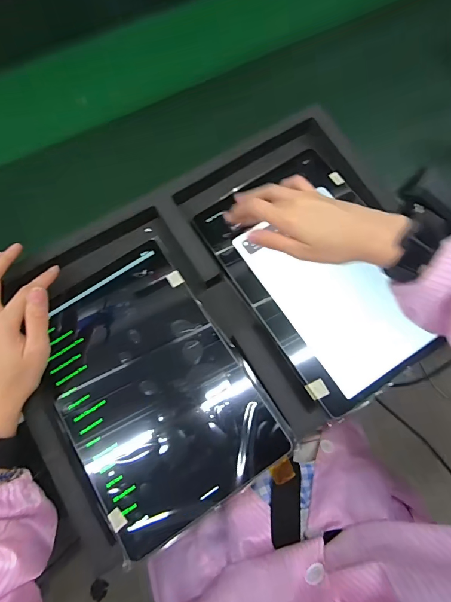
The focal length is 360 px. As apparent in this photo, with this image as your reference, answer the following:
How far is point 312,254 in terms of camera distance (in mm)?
327

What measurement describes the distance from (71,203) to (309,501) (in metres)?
0.486

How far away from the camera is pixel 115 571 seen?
3.453 ft

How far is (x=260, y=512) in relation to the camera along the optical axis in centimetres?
39.9

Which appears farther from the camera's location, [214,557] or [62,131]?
[62,131]

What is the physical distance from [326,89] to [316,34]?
6.5 centimetres

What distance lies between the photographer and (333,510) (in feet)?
1.355

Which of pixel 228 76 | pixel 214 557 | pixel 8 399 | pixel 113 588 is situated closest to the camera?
pixel 8 399

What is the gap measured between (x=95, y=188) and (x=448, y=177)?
1.575 feet

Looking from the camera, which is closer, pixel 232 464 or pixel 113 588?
pixel 232 464

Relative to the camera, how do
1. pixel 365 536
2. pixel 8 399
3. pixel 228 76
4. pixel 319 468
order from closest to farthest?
pixel 8 399
pixel 365 536
pixel 319 468
pixel 228 76

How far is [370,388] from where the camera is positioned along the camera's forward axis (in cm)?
34.4

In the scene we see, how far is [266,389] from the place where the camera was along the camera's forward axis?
344 mm

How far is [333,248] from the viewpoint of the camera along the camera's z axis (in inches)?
12.61

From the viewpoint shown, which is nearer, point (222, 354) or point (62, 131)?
point (222, 354)

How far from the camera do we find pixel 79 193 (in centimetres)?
50.2

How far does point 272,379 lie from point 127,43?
47.4cm

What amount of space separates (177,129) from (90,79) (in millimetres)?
128

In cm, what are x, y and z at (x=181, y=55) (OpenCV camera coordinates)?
(-6.2, -34.1, 50.7)

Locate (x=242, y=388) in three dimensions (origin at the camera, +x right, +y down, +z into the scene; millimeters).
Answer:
(16, 83, 341)

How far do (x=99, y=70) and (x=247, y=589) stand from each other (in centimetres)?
60.0

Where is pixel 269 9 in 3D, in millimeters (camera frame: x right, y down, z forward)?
(58, -380, 474)

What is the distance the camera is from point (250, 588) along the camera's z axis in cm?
29.2
